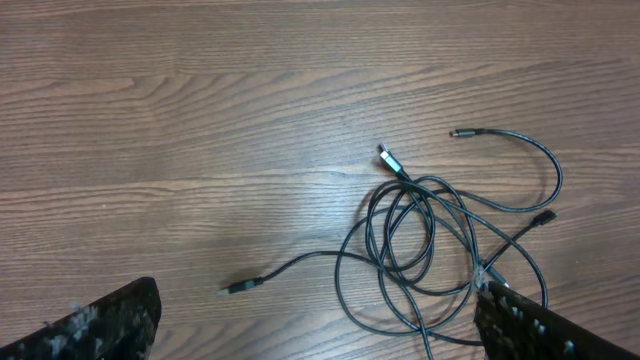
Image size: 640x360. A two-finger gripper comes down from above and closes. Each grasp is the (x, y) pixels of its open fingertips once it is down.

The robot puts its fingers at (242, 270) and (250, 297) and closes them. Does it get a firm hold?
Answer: Yes

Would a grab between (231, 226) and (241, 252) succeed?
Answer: No

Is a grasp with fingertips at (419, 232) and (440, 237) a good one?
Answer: Yes

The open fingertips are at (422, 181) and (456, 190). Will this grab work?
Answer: No

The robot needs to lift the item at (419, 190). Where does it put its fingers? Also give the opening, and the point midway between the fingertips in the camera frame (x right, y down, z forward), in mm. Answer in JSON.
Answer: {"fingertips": [[414, 225], [444, 236]], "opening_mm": 38, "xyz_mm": [128, 59, 382]}

